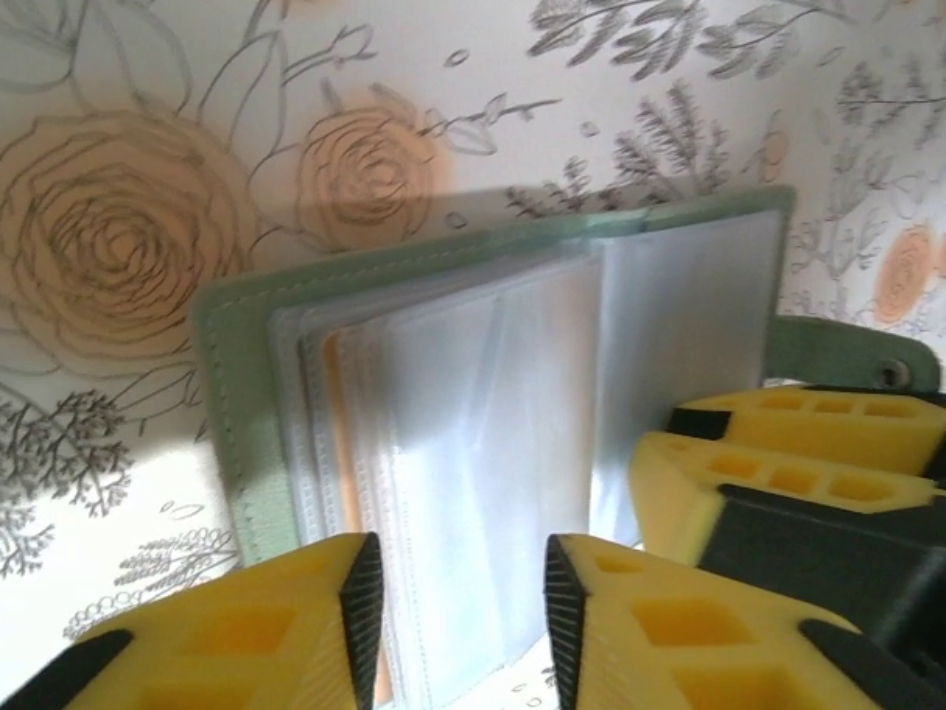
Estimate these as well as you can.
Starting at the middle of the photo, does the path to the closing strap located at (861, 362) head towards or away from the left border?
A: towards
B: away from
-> B
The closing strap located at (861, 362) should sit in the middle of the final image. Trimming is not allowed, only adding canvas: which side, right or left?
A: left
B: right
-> B
